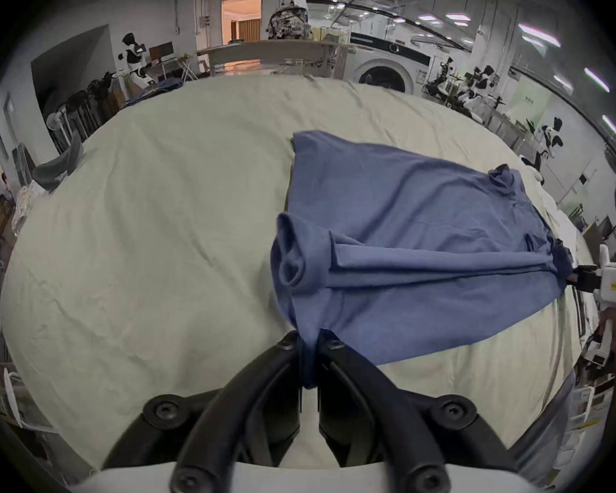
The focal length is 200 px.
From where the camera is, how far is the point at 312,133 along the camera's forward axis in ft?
0.851

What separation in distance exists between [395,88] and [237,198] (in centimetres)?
151.8

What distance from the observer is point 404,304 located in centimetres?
16.0

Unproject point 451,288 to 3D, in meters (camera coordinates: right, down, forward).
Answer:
(0.153, 0.045, 0.170)

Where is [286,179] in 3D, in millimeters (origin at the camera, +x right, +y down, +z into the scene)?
(-25, -78, 218)

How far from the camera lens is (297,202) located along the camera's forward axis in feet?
0.650

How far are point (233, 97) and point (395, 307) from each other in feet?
1.819

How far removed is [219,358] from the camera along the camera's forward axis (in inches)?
4.86

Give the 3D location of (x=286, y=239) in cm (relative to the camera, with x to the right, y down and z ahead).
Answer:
(-1.7, -0.6, 15.4)

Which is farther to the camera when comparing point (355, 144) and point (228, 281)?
point (355, 144)

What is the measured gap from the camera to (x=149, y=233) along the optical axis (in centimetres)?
16.3

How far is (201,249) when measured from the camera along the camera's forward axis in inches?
6.46

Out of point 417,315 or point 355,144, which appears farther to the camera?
point 355,144

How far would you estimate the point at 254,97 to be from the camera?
14.94 inches

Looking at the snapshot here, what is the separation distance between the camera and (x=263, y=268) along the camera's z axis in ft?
0.534

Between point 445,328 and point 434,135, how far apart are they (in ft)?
1.470

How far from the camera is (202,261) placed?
15.9 cm

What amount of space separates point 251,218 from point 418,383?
0.219 m

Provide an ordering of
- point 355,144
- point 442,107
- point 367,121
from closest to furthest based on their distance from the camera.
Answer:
1. point 355,144
2. point 367,121
3. point 442,107

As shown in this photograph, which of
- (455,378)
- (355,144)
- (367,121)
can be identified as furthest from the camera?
(367,121)

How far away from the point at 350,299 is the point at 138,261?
0.208 meters

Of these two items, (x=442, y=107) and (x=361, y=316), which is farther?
(x=442, y=107)

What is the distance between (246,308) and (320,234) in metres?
0.084
